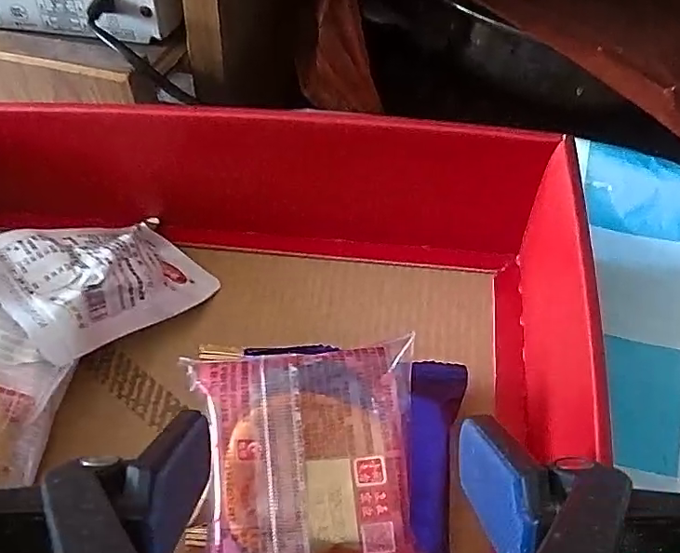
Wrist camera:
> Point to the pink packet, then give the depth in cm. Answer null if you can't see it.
(318, 459), 18.9 centimeters
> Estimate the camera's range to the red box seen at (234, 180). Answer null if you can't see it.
26.7 centimeters
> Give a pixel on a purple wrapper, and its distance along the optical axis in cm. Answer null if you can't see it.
(434, 440), 21.7 centimeters
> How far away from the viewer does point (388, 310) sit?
27.2 centimeters
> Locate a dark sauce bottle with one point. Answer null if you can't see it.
null
